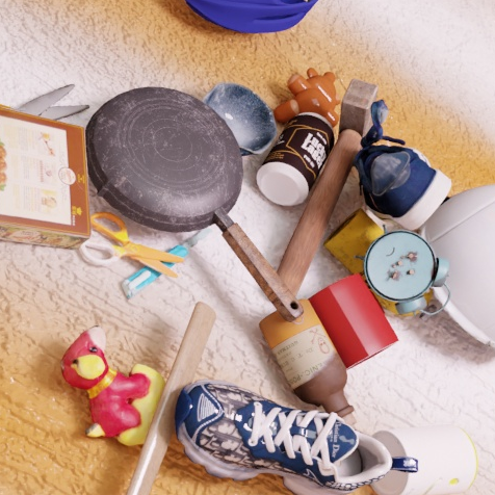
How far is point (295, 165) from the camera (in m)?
1.234
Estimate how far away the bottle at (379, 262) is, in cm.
125.5
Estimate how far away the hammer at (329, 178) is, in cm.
123.7
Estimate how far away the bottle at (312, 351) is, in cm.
112.5
